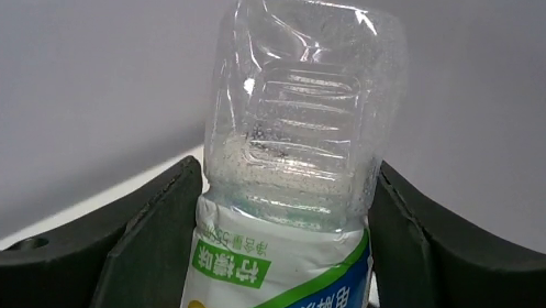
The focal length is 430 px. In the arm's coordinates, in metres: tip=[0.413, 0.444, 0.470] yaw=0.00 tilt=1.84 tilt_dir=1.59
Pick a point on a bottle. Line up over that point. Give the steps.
Bottle: pixel (310, 77)
Spot straight below the gripper: (284, 167)
Offset right in the picture: about 0.006 m
Offset up in the picture: about 0.018 m
Picture right, in the arm's axes = (cos(yaw), sin(yaw)) = (cos(0.00), sin(0.00)) = (1.000, 0.000)
Picture up, in the arm's axes = (-sin(yaw), cos(yaw)) = (0.000, 1.000)
Move = offset right * picture right + offset up * picture up = 0.006 * (1.000, 0.000) + 0.018 * (0.000, 1.000) = (0.006, 0.018) m
New position = tip + move = (0.413, 0.444) + (0.006, 0.018) = (0.419, 0.462) m
Length of the move = sqrt(0.006^2 + 0.018^2) = 0.019 m
Lined up before moving (within 0.02 m)? 0.019 < 0.02, so yes
